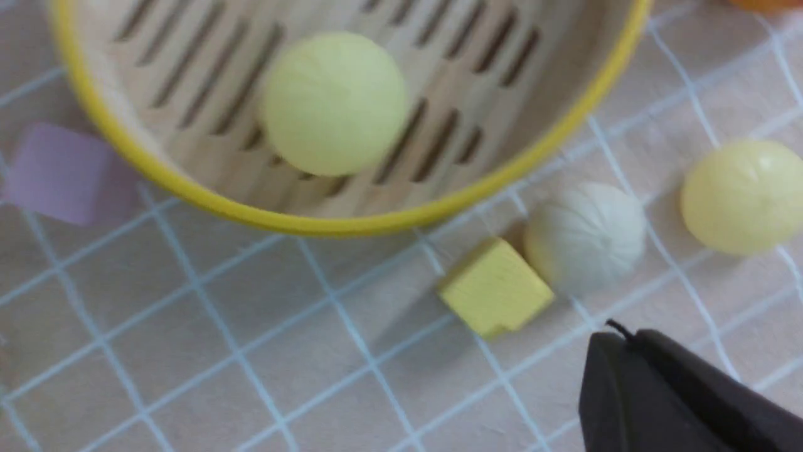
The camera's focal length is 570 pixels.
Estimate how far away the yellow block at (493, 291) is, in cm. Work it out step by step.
True span ≈ 3.8 cm
Endpoints: (465, 259), (524, 325)
Span in pixels = √((524 - 465)² + (325 - 259)²) = 89 px
Distance = focal length · true span / span in pixels = 570 · 3.8 / 89 = 24.3 cm
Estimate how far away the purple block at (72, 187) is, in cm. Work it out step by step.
True span ≈ 3.5 cm
Endpoints: (63, 220), (89, 136)
Span in pixels = √((89 - 63)² + (220 - 136)²) = 88 px
Distance = focal length · true span / span in pixels = 570 · 3.5 / 88 = 22.7 cm
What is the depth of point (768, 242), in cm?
25.1
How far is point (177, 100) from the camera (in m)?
0.233
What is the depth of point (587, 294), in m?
0.272
